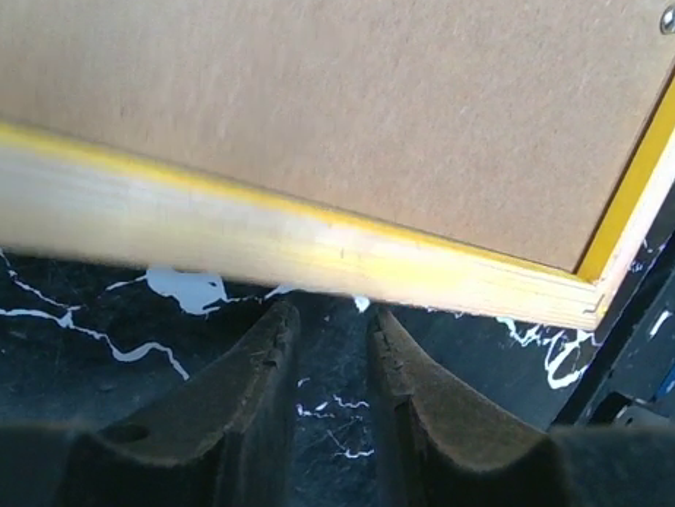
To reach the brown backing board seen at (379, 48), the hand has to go right.
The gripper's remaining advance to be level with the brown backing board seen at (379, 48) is 3.2 centimetres.
